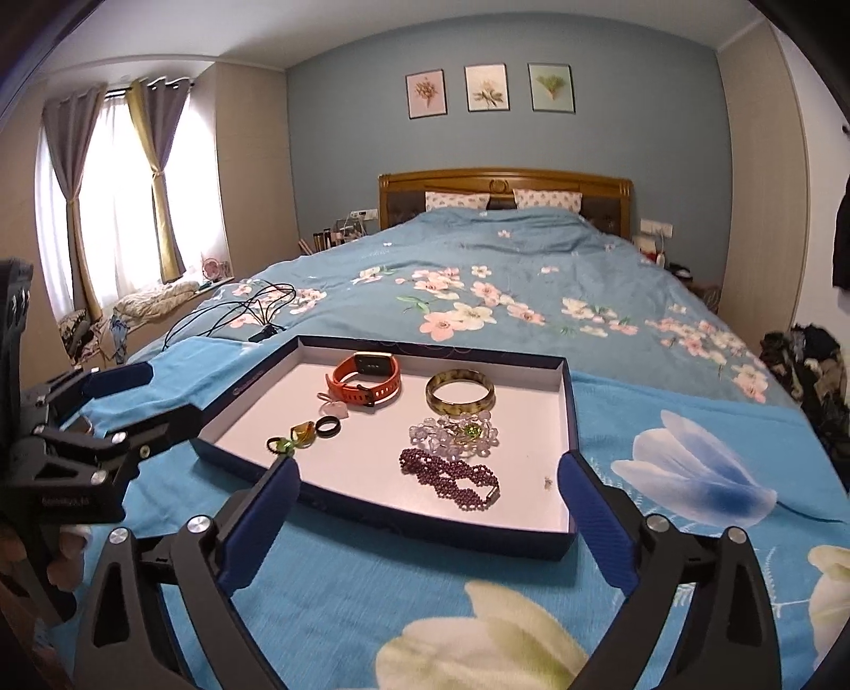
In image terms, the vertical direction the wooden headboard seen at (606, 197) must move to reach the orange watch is down.
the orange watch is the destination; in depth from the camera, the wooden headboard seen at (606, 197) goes closer
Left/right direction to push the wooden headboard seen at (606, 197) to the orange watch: left.
